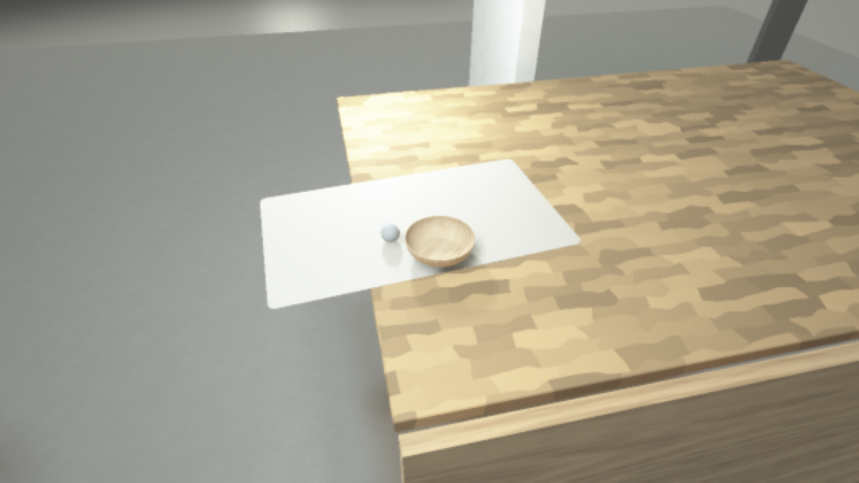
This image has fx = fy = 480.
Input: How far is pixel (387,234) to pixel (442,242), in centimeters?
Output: ~12 cm
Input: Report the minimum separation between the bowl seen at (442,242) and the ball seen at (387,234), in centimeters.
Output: ~2 cm
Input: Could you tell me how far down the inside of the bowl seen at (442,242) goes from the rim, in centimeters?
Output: ~4 cm
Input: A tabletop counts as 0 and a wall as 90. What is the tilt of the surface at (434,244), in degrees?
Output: ~2°
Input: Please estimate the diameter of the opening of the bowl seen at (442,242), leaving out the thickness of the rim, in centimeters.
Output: ~14 cm
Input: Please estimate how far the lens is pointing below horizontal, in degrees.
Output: ~40°
